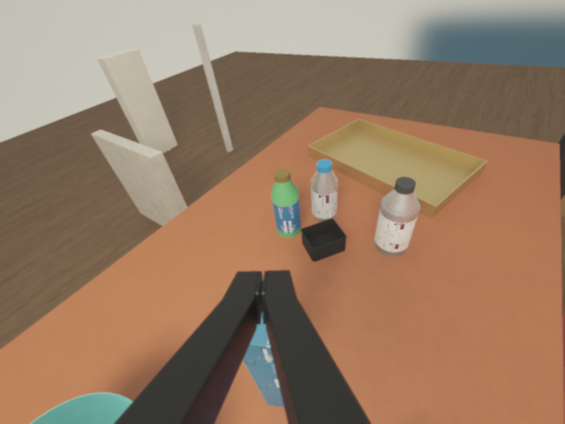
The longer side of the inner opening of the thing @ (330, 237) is 69 mm.
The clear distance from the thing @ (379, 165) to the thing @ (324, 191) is 121 mm.
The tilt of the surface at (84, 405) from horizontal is 89 degrees.
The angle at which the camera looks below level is 42 degrees.
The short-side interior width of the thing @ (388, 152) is 221 mm.
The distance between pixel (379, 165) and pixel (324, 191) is 276 mm.
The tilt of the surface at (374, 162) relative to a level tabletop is 0 degrees.
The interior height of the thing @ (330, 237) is 37 mm.
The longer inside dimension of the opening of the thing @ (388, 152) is 376 mm.
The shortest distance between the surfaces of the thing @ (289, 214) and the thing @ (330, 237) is 22 mm.
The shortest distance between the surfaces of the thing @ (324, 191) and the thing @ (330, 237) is 25 mm.
